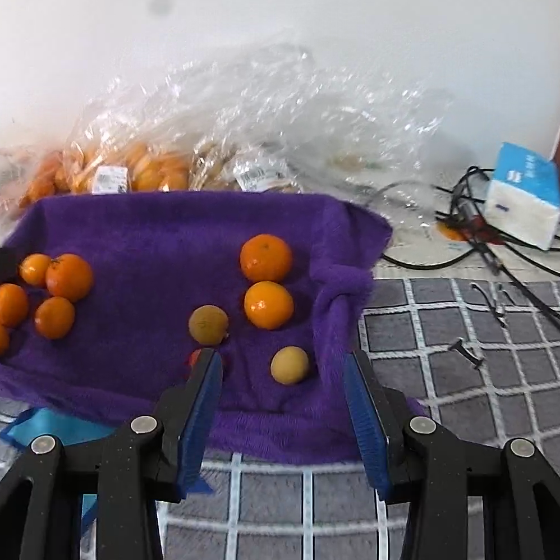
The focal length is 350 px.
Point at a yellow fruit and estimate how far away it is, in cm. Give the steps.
Position in the image: (289, 365)
Edges: (270, 366), (310, 366)
Size in pixels = 310 - 270 = 40 px
True size ~ 2.5 cm
Depth = focal length * true size / size in pixels = 350 * 2.5 / 40 = 21.9 cm
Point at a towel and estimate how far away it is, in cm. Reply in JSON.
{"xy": [164, 226], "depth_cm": 32.1}
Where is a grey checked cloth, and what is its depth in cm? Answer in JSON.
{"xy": [501, 339], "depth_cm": 23.4}
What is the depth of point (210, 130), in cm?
37.0
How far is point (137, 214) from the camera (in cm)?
31.9
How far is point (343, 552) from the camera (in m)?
0.14
